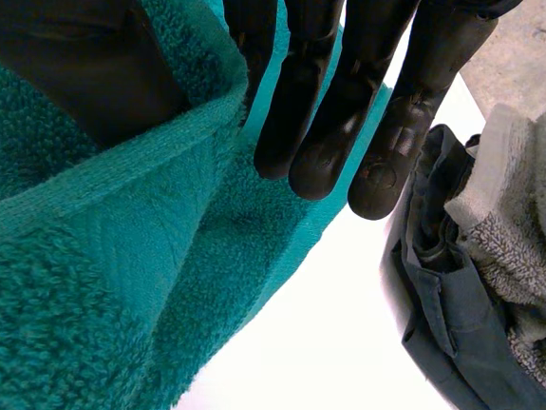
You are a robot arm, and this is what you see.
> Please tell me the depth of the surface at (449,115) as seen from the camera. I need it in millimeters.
473
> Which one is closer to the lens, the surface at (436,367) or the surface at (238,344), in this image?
surface at (238,344)
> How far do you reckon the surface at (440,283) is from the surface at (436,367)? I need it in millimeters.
68
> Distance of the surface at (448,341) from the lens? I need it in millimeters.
215
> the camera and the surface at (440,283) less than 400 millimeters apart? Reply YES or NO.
YES
